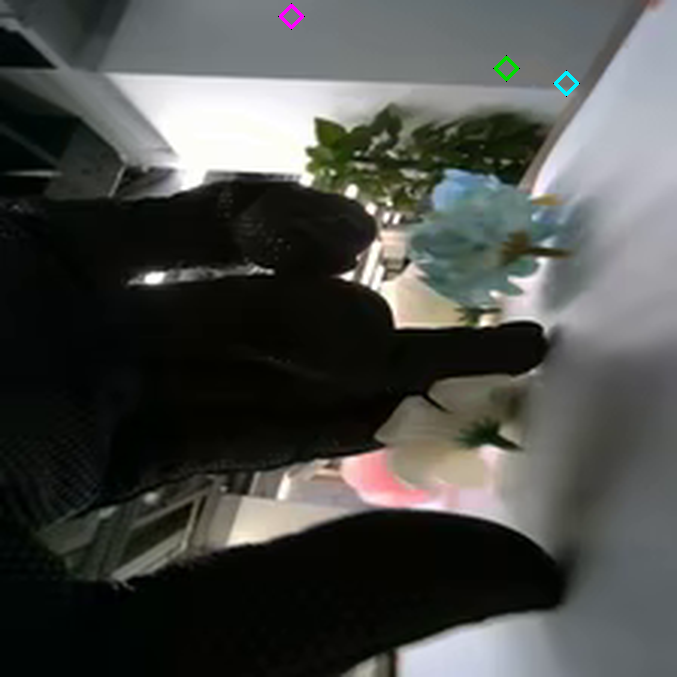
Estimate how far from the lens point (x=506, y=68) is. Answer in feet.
8.1

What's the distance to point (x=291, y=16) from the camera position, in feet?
8.2

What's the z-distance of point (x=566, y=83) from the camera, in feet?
8.1

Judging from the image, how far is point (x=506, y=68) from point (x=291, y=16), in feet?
3.2

